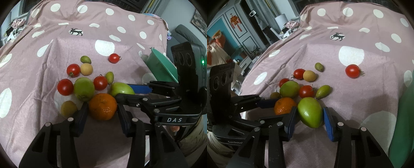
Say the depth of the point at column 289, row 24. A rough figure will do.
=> 551 millimeters
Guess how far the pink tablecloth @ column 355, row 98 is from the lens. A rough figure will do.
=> 119 millimeters
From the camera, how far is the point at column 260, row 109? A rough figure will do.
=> 157 millimeters
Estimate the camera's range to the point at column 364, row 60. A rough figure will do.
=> 148 millimeters
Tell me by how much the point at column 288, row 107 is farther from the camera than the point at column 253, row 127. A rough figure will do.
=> 51 millimeters
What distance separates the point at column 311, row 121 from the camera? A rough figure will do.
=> 100 millimeters
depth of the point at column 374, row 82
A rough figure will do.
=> 113 millimeters
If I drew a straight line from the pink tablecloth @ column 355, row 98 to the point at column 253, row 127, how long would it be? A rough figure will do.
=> 159 millimeters
